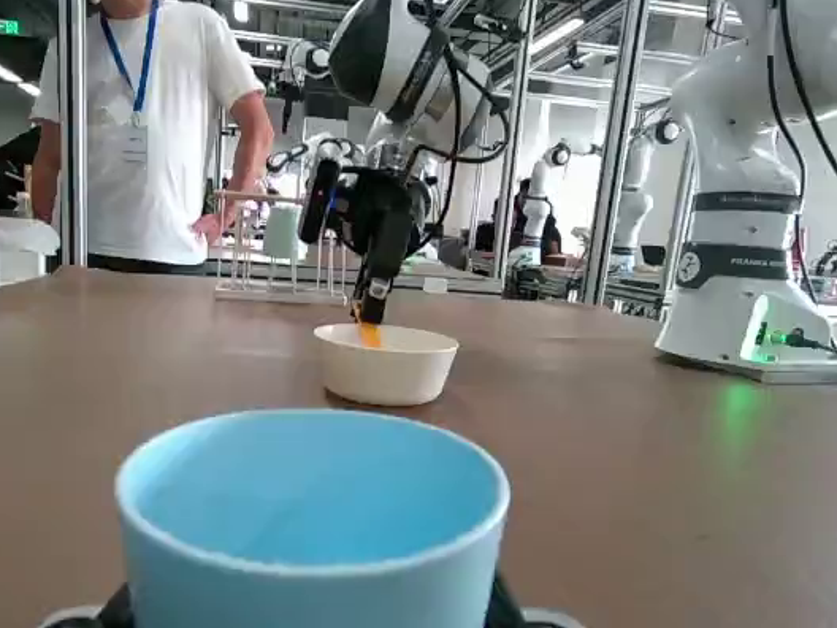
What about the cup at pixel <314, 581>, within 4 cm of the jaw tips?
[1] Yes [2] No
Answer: [2]
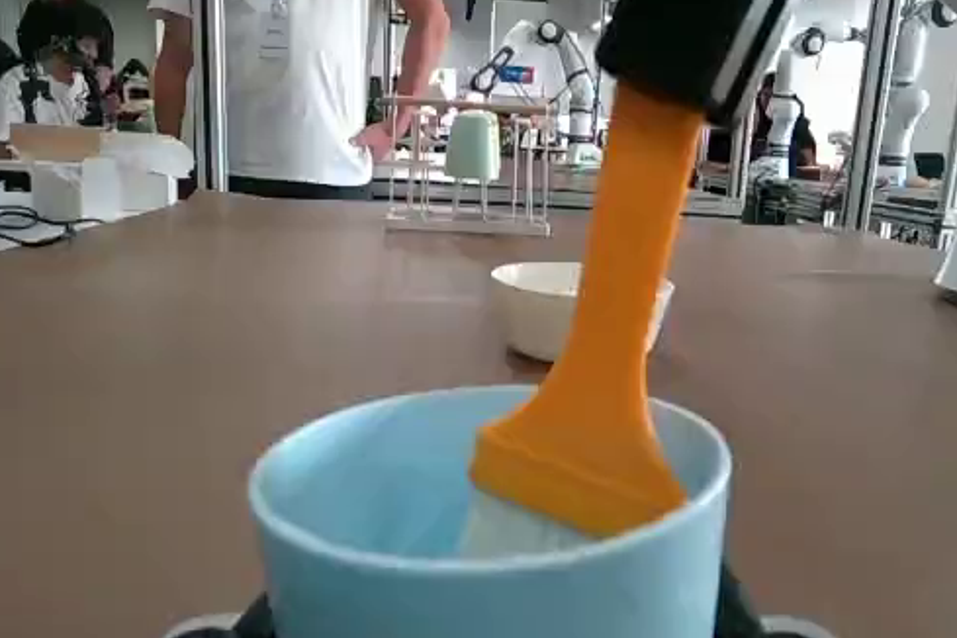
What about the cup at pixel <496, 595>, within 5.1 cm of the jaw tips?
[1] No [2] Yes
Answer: [1]
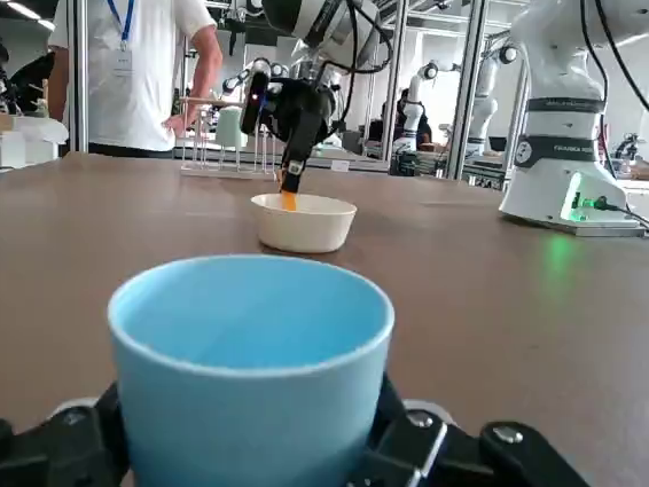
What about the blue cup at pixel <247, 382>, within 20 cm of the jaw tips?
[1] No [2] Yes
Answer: [2]
